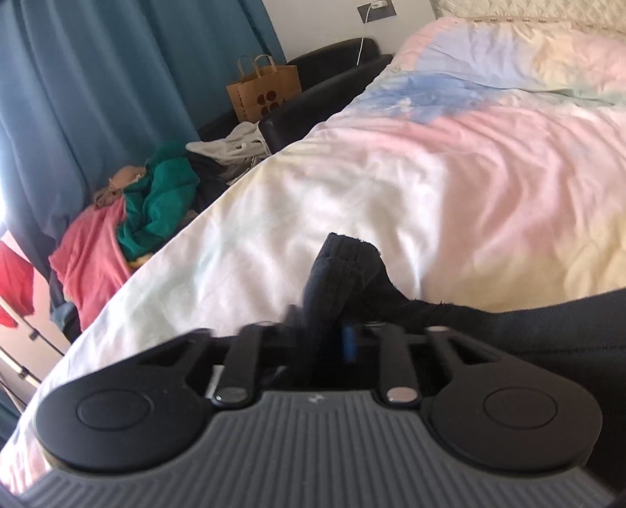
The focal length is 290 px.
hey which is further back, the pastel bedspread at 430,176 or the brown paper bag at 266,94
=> the brown paper bag
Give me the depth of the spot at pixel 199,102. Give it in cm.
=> roughly 117.1 cm
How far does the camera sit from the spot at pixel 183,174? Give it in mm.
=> roughly 761 mm
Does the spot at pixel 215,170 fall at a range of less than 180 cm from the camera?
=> yes
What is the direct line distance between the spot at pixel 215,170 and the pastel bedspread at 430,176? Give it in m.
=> roughly 0.747 m
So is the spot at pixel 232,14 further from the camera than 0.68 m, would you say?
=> yes
